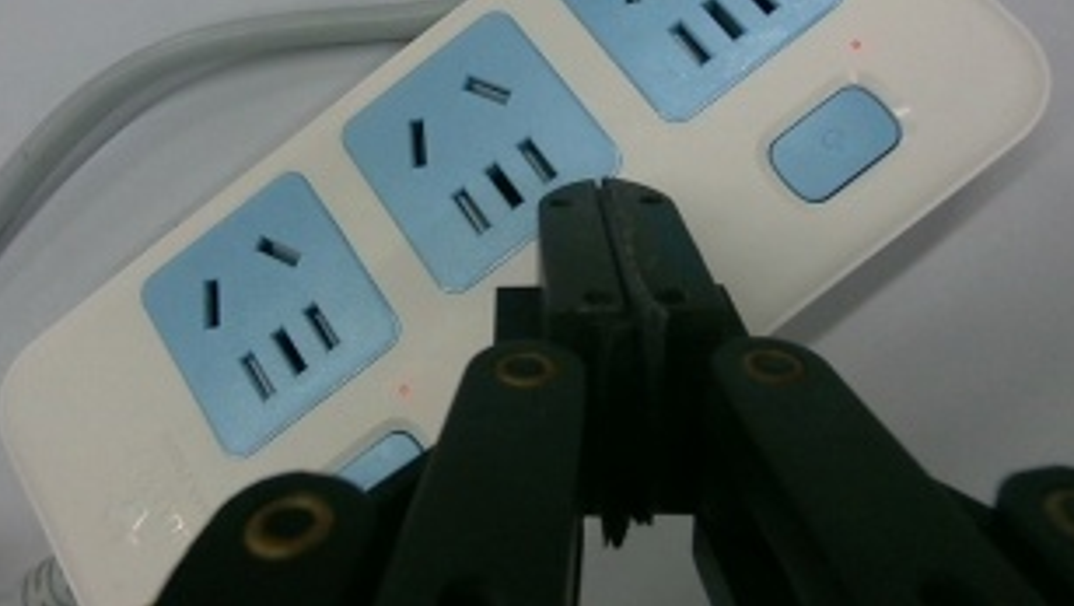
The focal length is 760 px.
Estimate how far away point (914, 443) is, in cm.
12.7
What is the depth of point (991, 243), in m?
0.13
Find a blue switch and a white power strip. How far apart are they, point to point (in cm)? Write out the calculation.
Blue switch: at (837, 141), depth ≈ 11.0 cm
White power strip: at (921, 1), depth ≈ 11.1 cm
Difference in the image plane ≈ 2.5 cm
Depth difference = 11.1 - 11.0 = 0.1 cm
Total distance = √(difference in the image plane² + depth difference²) = √(2.5² + 0.1²) = 2.5 cm
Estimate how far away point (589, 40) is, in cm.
11.9
